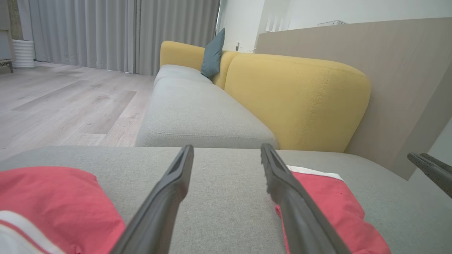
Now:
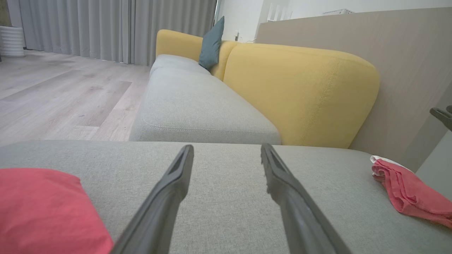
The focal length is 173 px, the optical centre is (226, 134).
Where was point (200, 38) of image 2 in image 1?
[202, 49]
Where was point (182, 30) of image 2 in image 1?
[185, 41]
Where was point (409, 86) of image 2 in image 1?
[398, 92]
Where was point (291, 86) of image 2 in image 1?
[286, 94]
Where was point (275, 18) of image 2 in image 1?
[273, 29]
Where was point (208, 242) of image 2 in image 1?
[203, 229]
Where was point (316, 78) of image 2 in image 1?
[308, 86]
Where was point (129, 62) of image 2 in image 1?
[134, 72]
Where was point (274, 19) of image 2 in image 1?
[273, 30]
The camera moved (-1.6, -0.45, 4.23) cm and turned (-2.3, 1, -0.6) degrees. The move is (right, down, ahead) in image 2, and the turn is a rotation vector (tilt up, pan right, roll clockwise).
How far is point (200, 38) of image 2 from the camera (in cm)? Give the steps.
In image 1: (202, 49)
Lens distortion: small
With the camera's turn undone = (202, 49) rotated by (2.3, -1, 0.6) degrees = (199, 40)
Disparity in y = 40 - 38 = 2 px, too small to triangulate
Depth by eye ≈ 252.6 cm
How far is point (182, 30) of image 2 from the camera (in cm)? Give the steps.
In image 1: (185, 41)
Lens distortion: small
With the camera's turn undone = (185, 41) rotated by (2.3, -1, 0.6) degrees = (182, 31)
Disparity in y = 31 - 30 = 1 px, too small to triangulate
Depth by eye ≈ 311.3 cm
